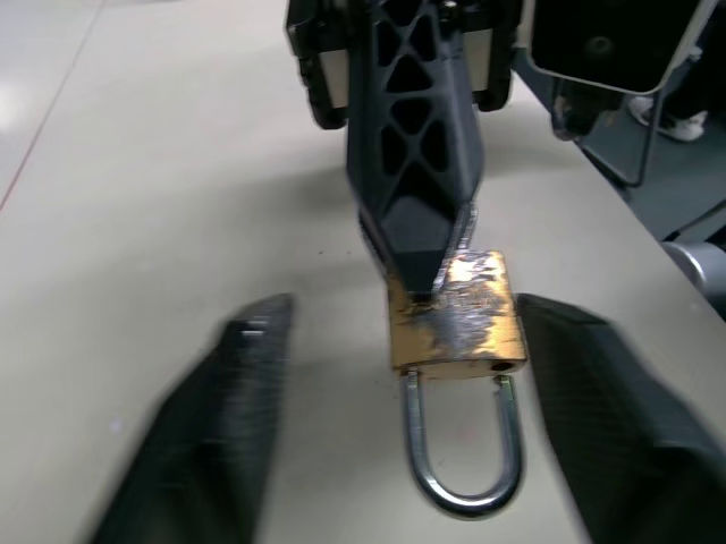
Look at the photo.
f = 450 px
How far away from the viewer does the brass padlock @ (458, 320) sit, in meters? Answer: Around 0.095 meters.
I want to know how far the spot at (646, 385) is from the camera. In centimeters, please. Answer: Around 6.5 centimeters.
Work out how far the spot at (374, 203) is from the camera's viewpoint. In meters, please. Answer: Around 0.093 meters.
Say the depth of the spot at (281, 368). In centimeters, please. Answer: Around 9.6 centimeters.
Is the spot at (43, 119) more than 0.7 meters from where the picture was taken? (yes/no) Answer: No.
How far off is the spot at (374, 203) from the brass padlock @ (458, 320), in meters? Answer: Around 0.030 meters.
